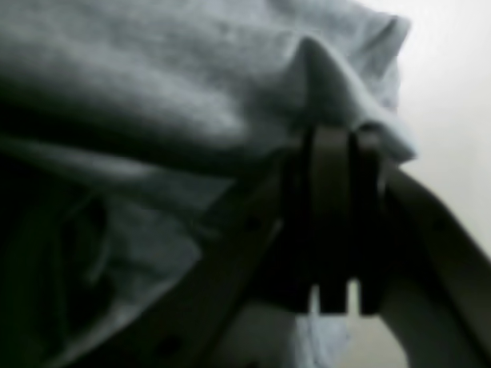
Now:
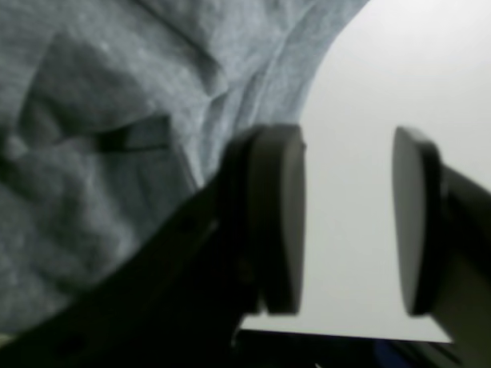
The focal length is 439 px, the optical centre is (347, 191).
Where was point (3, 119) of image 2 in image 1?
moved
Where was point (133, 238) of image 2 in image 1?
hidden
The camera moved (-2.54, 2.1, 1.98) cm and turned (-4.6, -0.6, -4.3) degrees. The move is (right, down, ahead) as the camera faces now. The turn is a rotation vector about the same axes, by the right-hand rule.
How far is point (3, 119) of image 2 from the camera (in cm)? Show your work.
In image 1: it moved, so can't triangulate
Depth by eye ≈ 13.3 cm
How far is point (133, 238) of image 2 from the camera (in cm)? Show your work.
In image 1: hidden, so can't triangulate
Depth by eye ≈ 18.6 cm
